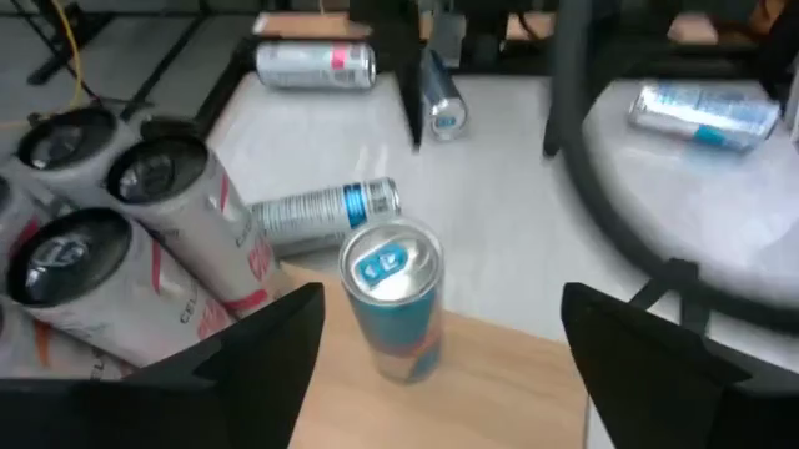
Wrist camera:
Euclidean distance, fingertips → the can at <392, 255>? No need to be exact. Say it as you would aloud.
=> three inches
